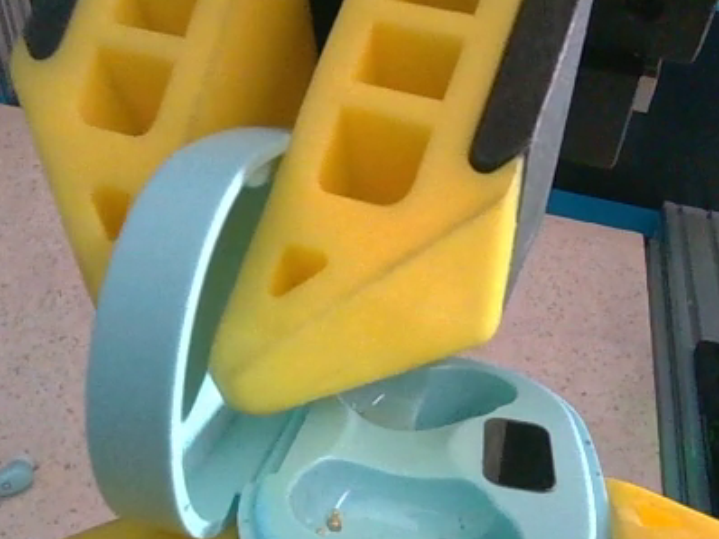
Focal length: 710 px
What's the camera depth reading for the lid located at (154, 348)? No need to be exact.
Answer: 0.06 m
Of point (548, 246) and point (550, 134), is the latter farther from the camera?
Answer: no
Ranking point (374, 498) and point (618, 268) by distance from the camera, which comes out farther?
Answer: point (618, 268)
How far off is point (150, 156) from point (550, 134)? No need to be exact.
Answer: 0.04 m
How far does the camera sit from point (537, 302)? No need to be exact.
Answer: 0.57 m
